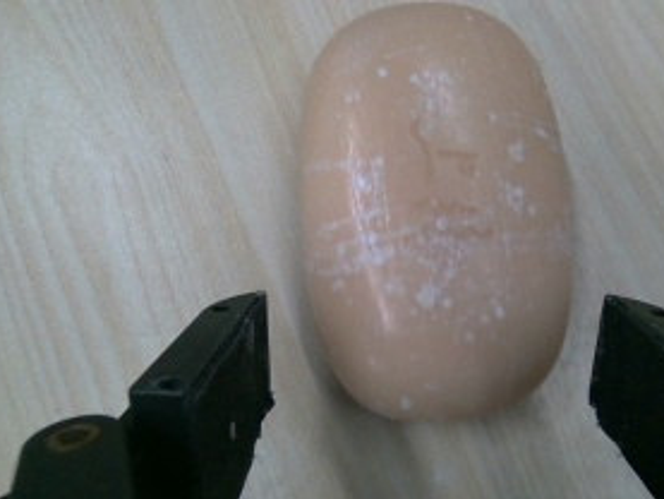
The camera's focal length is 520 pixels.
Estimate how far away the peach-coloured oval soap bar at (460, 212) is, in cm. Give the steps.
Physical span ≈ 5.5 cm
Edge pixels: (303, 212), (569, 212)
Apparent span = 569 − 303 = 266 px
Depth = focal length × physical span ÷ apparent span = 520 × 5.5 ÷ 266 = 10.8 cm
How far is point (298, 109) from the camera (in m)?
0.131
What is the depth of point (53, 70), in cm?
12.9
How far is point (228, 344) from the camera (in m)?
0.077
